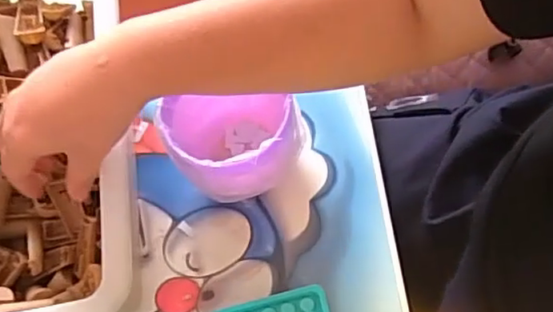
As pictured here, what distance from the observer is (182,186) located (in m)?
0.544

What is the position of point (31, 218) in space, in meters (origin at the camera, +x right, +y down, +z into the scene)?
(-0.197, 0.052, 0.490)

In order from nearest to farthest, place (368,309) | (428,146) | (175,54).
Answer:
1. (175,54)
2. (368,309)
3. (428,146)

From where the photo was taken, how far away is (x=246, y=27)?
38.3 centimetres

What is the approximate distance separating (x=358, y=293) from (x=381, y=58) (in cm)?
20.1

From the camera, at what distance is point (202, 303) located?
0.498 metres

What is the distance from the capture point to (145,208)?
21.60 inches

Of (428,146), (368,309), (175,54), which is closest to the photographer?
(175,54)

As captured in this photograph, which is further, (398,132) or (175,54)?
(398,132)

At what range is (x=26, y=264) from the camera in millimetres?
459

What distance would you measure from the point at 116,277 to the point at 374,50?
0.233 meters

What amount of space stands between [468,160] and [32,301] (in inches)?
14.42

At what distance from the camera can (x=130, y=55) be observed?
37.1 cm

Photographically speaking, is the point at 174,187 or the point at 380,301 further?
the point at 174,187

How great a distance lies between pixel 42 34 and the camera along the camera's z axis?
49.8cm

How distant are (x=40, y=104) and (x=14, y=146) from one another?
36 millimetres

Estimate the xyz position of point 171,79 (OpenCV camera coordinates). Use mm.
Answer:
(-66, -47, 385)

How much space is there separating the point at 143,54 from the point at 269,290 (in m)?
0.226

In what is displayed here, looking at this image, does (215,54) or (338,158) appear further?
(338,158)

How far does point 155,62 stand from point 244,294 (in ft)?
0.713

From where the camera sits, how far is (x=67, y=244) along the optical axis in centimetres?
47.2

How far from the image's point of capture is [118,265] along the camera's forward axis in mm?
396

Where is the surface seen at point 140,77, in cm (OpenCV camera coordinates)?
(-8.3, -4.8, 37.8)
